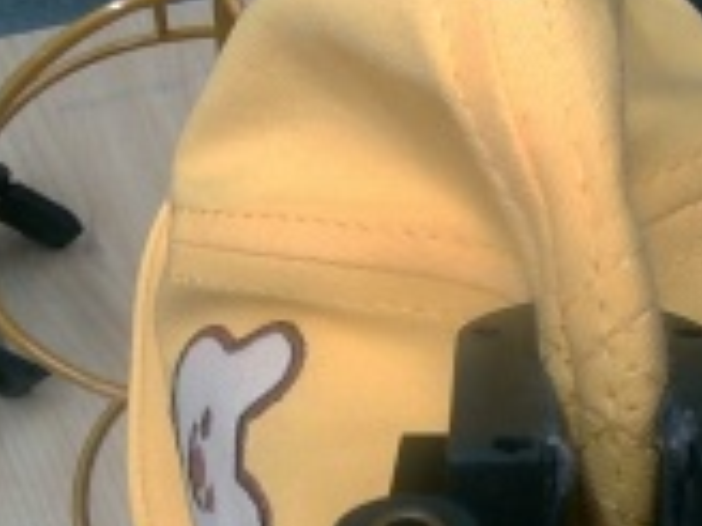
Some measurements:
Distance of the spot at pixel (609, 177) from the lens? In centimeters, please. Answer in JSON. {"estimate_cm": 9.2}
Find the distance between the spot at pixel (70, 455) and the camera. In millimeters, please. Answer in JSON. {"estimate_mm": 440}
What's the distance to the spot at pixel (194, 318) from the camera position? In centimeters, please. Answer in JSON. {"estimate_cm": 15.7}
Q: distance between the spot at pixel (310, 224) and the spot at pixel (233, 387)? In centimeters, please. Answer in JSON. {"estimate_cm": 2.9}
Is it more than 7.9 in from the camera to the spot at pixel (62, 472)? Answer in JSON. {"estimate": true}
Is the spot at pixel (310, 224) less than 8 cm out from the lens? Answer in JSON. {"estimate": false}
